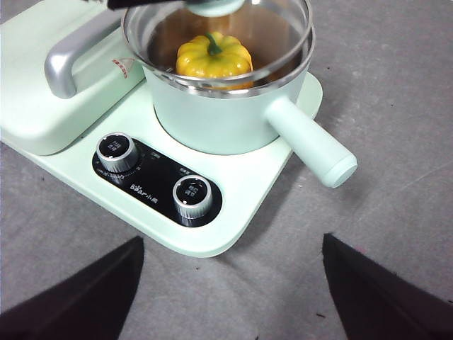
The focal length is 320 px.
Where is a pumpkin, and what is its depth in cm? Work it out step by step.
Position in the image: (213, 58)
Opposite edges: (177, 54), (250, 54)
Apparent span = 250 - 177 = 73 px
Actual span ≈ 7.5 cm
Depth = focal length × actual span / apparent span = 320 × 7.5 / 73 = 32.9 cm
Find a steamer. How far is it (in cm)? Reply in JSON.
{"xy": [227, 114], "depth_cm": 26.3}
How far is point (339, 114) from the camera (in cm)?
42.4
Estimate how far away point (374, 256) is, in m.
0.323
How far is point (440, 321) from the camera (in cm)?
6.7
